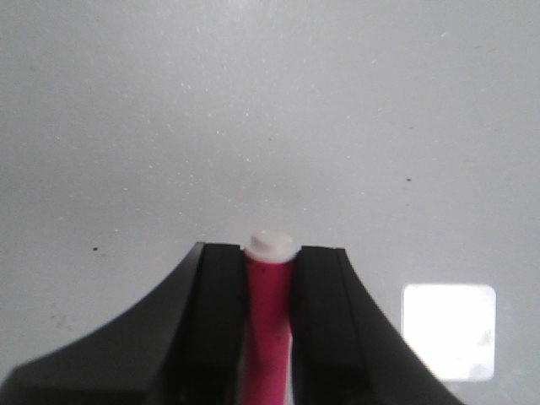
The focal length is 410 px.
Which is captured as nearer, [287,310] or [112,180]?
[287,310]

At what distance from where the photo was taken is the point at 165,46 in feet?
0.569

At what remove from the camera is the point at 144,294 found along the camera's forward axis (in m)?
0.180

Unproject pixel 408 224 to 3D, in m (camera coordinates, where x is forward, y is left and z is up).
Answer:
(0.178, -0.059, -0.017)

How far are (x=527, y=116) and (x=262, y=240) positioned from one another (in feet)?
0.440

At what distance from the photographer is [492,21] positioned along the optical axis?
6.76 inches

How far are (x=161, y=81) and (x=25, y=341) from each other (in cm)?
12.7

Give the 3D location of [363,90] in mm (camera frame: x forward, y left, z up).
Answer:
(174, -39, 39)

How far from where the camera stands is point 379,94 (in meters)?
0.175

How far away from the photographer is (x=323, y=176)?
177mm

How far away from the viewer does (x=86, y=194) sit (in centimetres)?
17.8

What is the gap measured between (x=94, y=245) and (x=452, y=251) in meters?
0.154

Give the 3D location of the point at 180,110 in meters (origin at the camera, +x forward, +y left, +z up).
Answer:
(0.175, 0.038, 0.031)

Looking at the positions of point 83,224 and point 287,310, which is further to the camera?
point 83,224

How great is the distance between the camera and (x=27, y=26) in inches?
6.81

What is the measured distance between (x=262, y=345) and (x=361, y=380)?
1.99 inches

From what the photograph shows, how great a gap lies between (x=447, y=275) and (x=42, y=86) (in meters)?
0.190

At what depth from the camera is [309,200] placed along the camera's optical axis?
0.581 feet

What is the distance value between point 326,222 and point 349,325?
0.318ft

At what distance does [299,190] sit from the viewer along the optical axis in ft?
0.580
